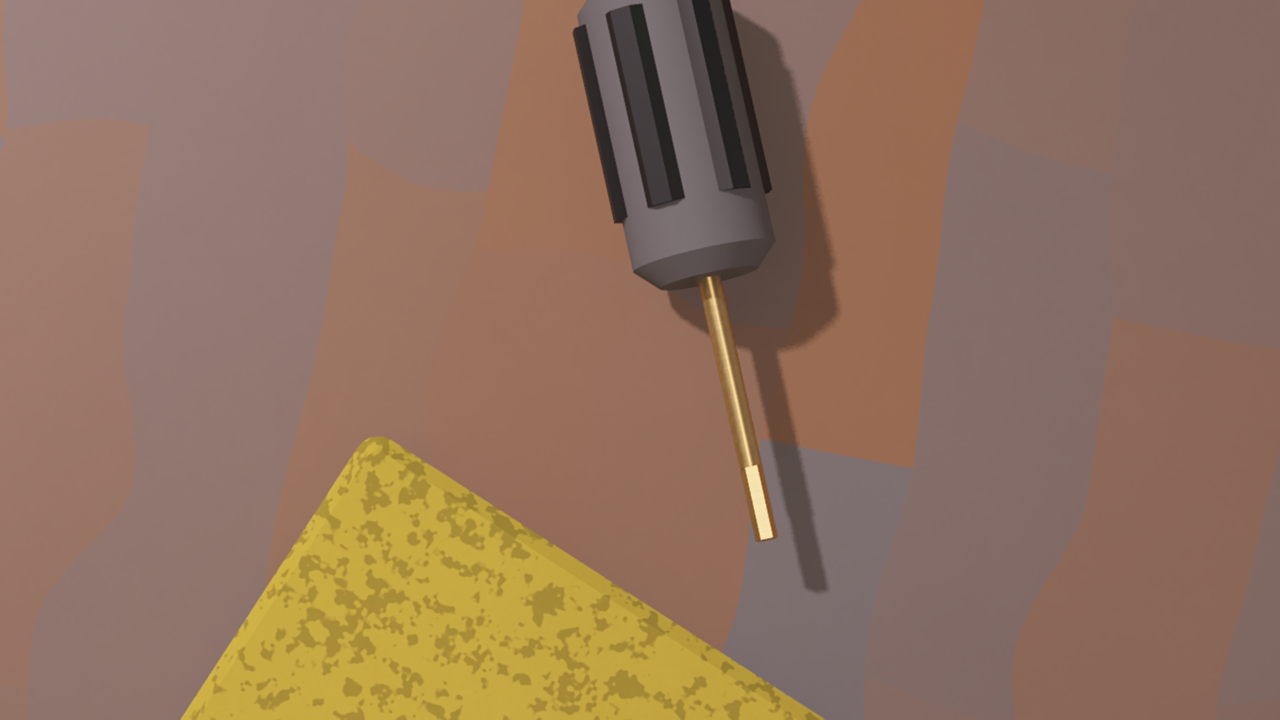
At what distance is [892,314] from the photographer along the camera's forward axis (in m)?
0.534

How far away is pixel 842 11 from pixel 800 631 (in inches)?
3.38

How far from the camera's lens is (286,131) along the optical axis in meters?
0.538

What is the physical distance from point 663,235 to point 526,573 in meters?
0.050

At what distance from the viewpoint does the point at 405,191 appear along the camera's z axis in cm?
53.7

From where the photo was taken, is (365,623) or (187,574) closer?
(365,623)

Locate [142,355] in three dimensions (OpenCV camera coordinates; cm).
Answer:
(-6.9, -0.1, 53.6)

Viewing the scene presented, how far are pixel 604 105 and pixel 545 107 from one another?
0.017m

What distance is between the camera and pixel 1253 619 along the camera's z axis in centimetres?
52.9

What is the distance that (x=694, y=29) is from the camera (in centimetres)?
51.8

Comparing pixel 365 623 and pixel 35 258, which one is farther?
pixel 35 258

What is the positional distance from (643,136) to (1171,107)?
7.6cm

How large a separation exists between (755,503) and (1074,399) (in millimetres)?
48

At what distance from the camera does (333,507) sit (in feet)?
1.646

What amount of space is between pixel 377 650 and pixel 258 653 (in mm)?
15

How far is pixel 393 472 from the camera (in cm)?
50.2

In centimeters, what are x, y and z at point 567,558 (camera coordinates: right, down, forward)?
(-0.9, 2.6, 50.2)

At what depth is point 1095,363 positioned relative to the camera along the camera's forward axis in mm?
533

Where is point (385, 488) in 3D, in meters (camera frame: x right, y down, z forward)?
(-0.033, 0.017, 0.502)

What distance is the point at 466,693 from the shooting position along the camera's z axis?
49.9 cm
